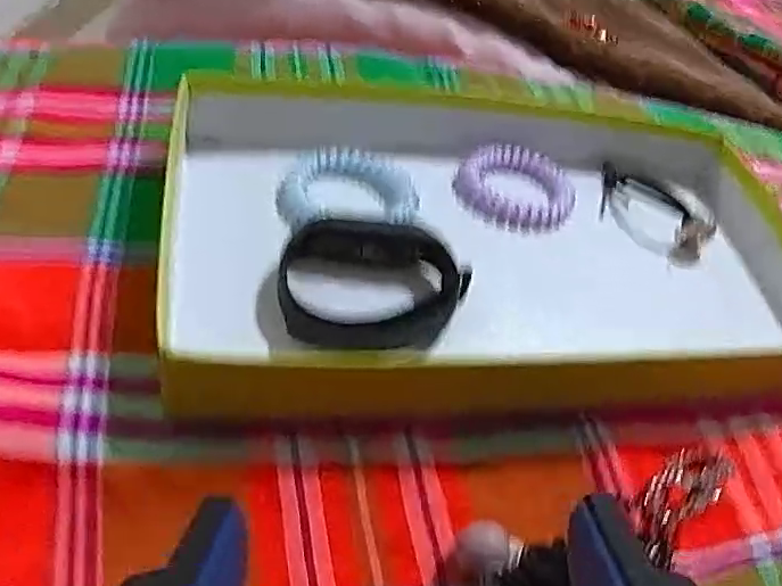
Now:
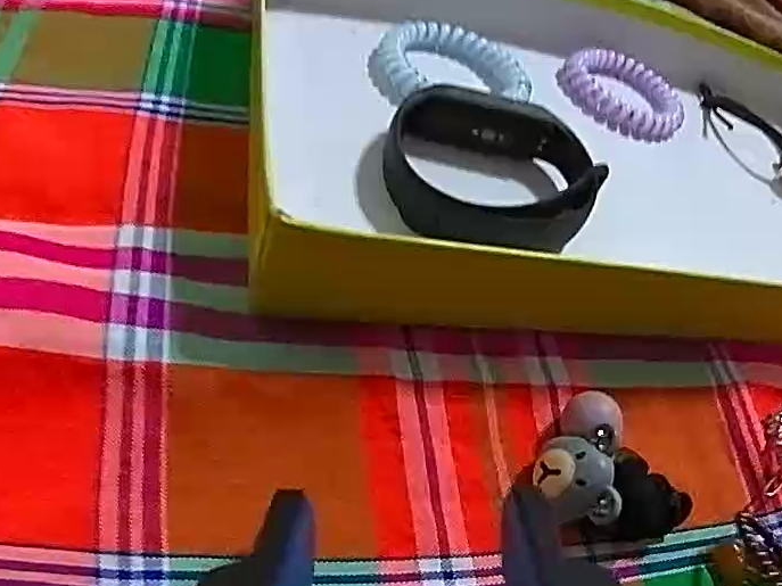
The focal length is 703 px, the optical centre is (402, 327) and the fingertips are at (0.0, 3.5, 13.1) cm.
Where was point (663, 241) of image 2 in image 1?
[543, 324]
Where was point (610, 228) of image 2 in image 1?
[492, 316]
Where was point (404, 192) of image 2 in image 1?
[289, 314]
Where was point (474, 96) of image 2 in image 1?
[353, 223]
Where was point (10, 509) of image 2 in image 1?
out of view
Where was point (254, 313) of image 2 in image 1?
[169, 419]
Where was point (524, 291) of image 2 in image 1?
[388, 390]
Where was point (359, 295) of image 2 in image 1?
[246, 404]
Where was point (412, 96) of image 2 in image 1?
[304, 228]
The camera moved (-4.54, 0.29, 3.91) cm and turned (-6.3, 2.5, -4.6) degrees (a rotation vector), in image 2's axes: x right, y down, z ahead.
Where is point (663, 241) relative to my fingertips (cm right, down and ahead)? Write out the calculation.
Match in image 1: (543, 324)
Lens distortion: too large to triangulate
Depth by eye: about 22.3 cm
Right of the camera: about 8.7 cm
Down from the camera: about -2.9 cm
Offset = (right, down, depth) - fingertips = (8.7, -2.9, 22.3) - (0.0, 3.5, 13.1) = (8.7, -6.4, 9.2) cm
If I closed now, would that point be between the fingertips? no
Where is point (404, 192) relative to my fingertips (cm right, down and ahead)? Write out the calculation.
Match in image 1: (289, 314)
Lens distortion: small
Without the rotation = (289, 314) rotated by (6.3, -2.5, 4.6) degrees = (261, 225)
Parallax in x = 261 - 404 = -143 px
Pixels from centre = 261 - 402 = -141 px
Depth = (focal length * move right - pixels from centre * move ahead) / parallax = (703 * (-4.54) - (-141) * 3.91) / (-143) = (-3191.62 - (-551.31)) / (-143) = -2640.31 / (-143) = 18.5 cm
Right of the camera = (x - centre x) * depth / focal length = (404 - 402) * 18.5 / 703 = 0.1 cm
Down from the camera = (y - centre y) * depth / focal length = (192 - 327) * 18.5 / 703 = -3.6 cm
Offset = (right, down, depth) - fingertips = (0.1, -3.6, 18.5) - (0.0, 3.5, 13.1) = (0.1, -7.1, 5.4) cm
If I closed now, would that point be between the fingertips? no
